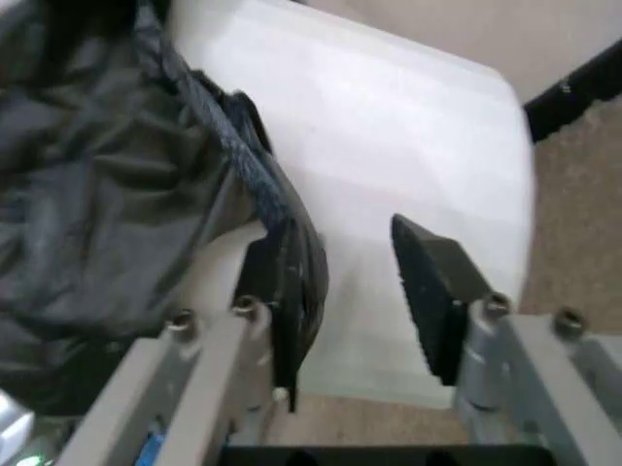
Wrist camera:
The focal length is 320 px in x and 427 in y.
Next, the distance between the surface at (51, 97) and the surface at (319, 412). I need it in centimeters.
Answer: 56.3 centimeters
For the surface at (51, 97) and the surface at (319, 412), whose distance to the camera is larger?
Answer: the surface at (319, 412)
